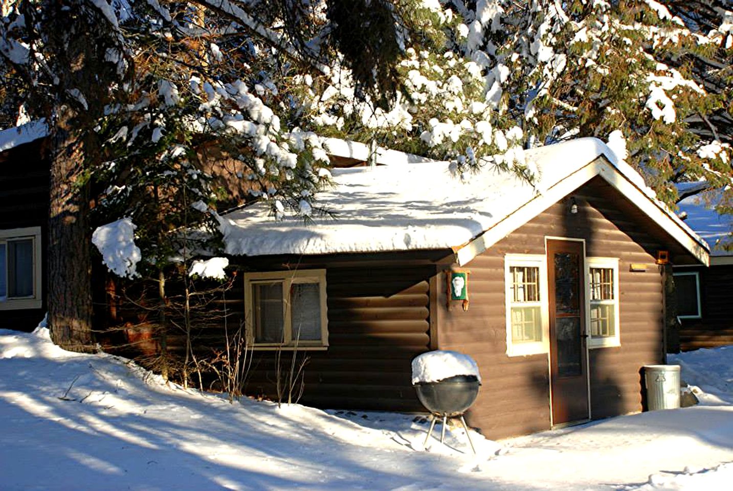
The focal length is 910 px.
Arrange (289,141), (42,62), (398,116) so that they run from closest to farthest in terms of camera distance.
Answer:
(42,62) < (289,141) < (398,116)

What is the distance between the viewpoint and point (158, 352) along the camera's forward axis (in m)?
12.8

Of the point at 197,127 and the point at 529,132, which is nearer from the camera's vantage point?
the point at 197,127

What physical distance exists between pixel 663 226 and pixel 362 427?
6.66 meters

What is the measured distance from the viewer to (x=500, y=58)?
18859 millimetres

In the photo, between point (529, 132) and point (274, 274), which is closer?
point (274, 274)

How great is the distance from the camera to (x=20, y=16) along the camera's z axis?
9242mm

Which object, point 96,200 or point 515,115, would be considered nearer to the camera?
point 96,200

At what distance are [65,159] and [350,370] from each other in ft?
16.8

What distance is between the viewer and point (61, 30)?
28.6 ft

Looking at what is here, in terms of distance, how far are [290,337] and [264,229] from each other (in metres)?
1.54

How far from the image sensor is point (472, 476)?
8.55 metres

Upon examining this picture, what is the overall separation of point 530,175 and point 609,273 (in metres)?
3.69

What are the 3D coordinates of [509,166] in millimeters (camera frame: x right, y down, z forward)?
(1822, -1003, 11586)

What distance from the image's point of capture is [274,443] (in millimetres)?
9367

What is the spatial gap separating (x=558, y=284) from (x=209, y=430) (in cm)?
597

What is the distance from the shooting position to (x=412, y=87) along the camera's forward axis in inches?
634

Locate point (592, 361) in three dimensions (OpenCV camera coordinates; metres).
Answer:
(3.44, 1.77, 13.84)

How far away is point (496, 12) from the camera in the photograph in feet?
63.7

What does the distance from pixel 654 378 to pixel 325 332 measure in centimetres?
601

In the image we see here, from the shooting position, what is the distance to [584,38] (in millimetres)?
17094

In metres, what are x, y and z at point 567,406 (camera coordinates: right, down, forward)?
(2.91, 2.34, 13.16)

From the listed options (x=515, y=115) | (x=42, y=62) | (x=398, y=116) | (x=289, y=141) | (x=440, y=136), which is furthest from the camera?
(x=515, y=115)
